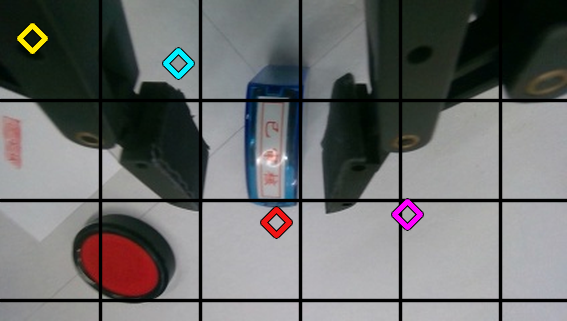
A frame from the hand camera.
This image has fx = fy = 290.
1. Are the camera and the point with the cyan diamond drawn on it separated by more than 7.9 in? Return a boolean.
false
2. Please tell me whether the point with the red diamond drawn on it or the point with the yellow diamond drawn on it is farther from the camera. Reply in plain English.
Ranking the point with the red diamond drawn on it and the point with the yellow diamond drawn on it by depth, the farther comes out as the point with the red diamond drawn on it.
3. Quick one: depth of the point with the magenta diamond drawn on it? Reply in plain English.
The distance between the camera and the point with the magenta diamond drawn on it comes out to 6.5 in.
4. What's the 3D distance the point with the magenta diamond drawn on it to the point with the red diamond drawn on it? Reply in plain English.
The vector from the point with the magenta diamond drawn on it to the point with the red diamond drawn on it has a length of 3.0 in.
